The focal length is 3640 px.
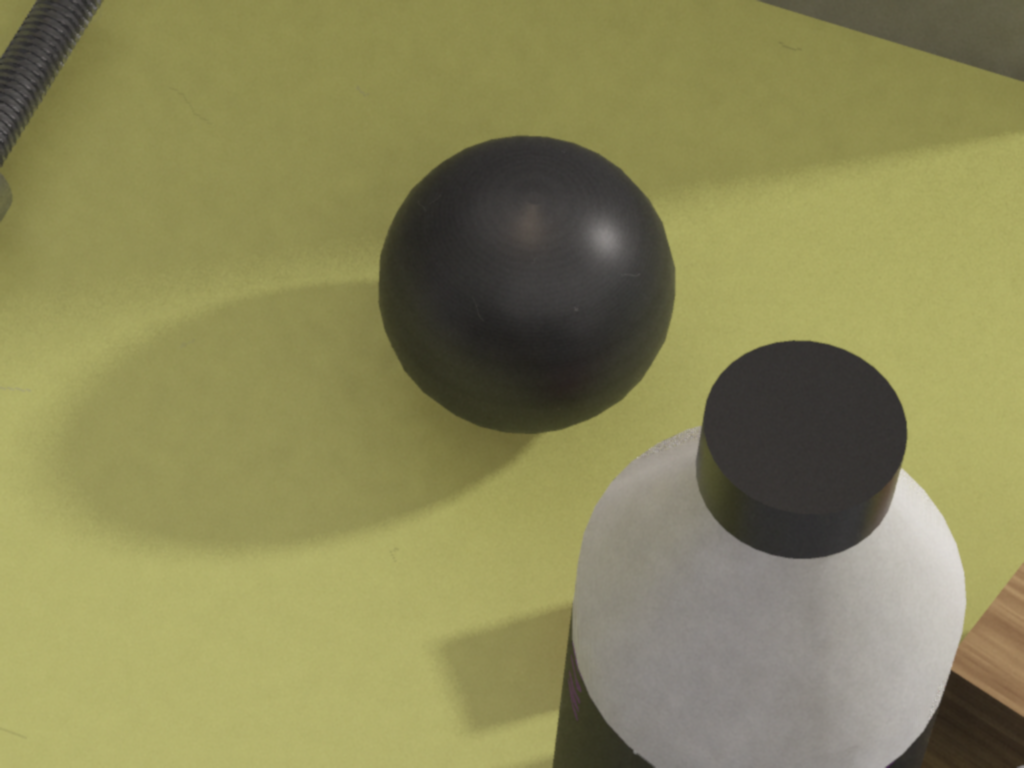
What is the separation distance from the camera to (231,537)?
27.32 inches

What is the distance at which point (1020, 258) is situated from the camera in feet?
2.42

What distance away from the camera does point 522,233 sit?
667 mm

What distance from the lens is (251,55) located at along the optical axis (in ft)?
2.48

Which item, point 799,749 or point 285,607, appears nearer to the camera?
point 799,749

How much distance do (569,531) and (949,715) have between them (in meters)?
0.09

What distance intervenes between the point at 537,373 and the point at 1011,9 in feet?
0.47

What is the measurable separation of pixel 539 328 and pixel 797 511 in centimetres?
15.0

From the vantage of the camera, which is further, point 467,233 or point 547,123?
point 547,123

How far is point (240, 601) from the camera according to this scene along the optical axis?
68.6 centimetres

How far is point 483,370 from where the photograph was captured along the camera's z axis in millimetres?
672

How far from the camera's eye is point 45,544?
0.69 meters

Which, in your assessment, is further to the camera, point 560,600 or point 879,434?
point 560,600

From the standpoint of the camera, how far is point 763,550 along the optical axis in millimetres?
535

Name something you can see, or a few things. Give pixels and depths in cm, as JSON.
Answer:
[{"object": "ball", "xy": [526, 284], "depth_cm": 66.5}]

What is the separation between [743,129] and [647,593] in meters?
0.22

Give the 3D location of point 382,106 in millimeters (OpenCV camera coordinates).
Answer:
(-27, -57, 750)

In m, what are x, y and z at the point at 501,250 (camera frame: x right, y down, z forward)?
(-0.002, -0.024, 0.666)
